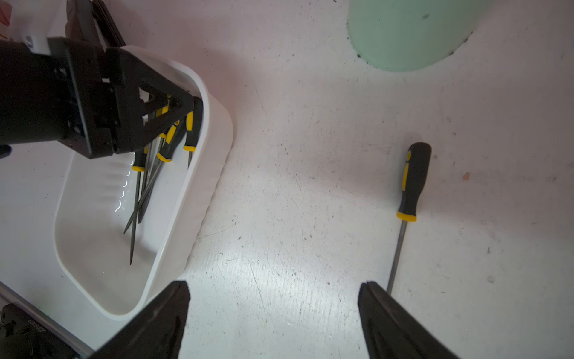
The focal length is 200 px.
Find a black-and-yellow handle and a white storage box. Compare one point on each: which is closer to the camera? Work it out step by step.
Black-and-yellow handle: at (419, 150), depth ~ 16.4 cm
White storage box: at (118, 286), depth ~ 23.0 cm
Depths: 16.4 < 23.0
Answer: black-and-yellow handle
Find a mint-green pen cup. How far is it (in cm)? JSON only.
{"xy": [403, 34], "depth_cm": 14.5}
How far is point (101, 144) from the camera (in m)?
0.142
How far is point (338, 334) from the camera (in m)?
0.196
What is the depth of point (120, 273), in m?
0.247
